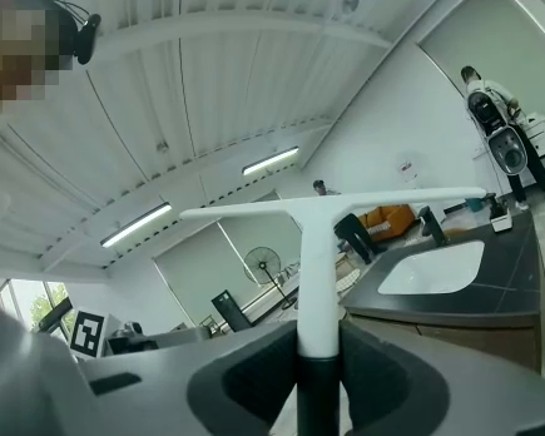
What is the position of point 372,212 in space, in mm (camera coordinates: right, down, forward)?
(2066, -140, 3557)

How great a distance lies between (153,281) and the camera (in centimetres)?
384.4

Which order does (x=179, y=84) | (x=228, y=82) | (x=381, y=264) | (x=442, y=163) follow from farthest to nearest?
1. (x=442, y=163)
2. (x=228, y=82)
3. (x=179, y=84)
4. (x=381, y=264)

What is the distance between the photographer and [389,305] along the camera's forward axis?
544mm

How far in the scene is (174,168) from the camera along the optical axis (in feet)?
8.514

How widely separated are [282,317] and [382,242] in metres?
2.494

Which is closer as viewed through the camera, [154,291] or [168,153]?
[168,153]

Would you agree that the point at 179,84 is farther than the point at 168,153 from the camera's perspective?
No

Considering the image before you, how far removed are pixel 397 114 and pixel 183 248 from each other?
4.925m

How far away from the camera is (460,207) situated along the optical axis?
2.021 metres

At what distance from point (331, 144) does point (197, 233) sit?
3.625 meters

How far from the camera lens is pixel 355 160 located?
3.607m

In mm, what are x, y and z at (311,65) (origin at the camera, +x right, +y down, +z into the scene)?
(394, -1959, 2046)

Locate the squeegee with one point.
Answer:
(318,213)

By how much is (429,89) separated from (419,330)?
124.35 inches

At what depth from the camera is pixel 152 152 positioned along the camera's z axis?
2086 millimetres

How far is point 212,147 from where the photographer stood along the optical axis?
8.777 feet

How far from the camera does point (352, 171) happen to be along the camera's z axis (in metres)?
3.791
